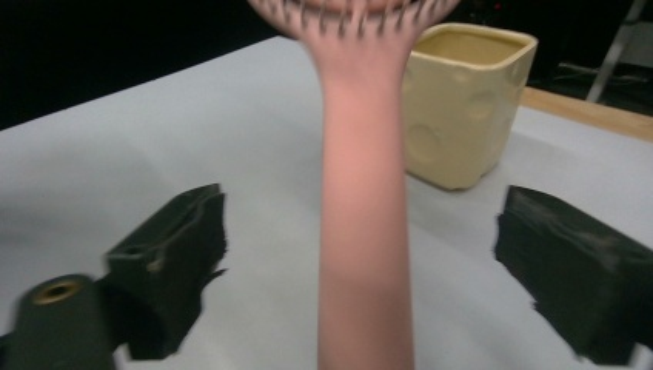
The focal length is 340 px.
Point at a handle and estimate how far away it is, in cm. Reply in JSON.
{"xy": [362, 208], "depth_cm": 10.1}
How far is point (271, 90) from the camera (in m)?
0.461
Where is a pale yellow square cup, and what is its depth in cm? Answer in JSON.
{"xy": [462, 99], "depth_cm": 22.4}
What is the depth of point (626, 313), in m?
0.061
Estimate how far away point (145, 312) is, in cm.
6.4
